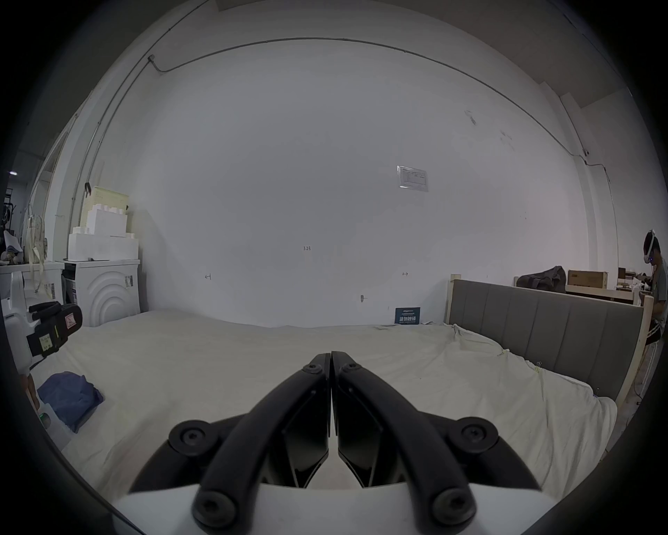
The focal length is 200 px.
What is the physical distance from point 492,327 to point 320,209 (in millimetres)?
1123

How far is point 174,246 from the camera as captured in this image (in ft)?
3.512

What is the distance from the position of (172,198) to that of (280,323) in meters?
1.187

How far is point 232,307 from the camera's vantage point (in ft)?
3.664

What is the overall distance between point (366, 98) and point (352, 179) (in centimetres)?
75.7

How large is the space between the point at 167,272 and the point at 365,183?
1.485 m

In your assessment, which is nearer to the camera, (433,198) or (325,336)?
(325,336)

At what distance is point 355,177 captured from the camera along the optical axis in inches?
45.27

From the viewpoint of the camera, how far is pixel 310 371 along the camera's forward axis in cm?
8.2

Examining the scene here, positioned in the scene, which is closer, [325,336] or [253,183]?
[325,336]

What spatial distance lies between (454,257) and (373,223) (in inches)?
24.92

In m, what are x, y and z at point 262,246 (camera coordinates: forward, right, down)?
(1.121, -0.427, -0.126)

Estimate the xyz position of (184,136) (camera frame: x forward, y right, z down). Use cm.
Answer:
(103.0, -118.4, -103.9)

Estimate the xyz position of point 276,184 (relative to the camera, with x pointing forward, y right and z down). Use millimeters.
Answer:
(1111, -355, -511)

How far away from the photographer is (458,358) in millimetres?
638

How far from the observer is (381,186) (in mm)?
1164

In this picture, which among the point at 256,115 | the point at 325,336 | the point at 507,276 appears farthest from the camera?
the point at 507,276

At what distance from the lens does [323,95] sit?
43.46 inches

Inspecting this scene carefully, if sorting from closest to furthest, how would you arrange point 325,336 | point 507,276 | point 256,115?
point 325,336
point 256,115
point 507,276

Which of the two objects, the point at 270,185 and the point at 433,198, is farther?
the point at 433,198

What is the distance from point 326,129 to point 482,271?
60.07 inches

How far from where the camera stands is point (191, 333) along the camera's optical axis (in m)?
0.786

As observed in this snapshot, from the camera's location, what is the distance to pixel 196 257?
42.84 inches
